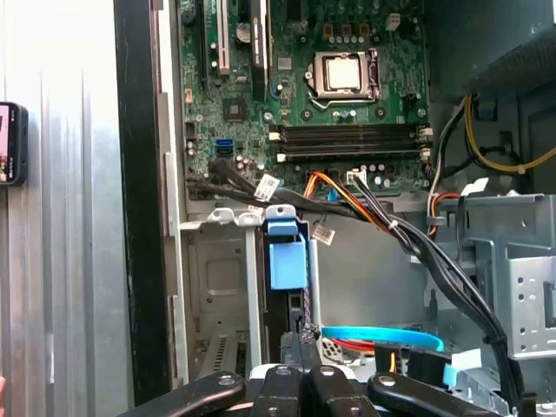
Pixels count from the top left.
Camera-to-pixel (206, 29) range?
334 millimeters
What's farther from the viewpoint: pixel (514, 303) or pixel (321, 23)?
pixel (321, 23)
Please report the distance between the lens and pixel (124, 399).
350 millimeters
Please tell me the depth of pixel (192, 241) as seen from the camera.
351 millimeters
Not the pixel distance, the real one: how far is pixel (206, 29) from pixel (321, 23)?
116 millimeters
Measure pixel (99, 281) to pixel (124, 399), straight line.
125 millimeters
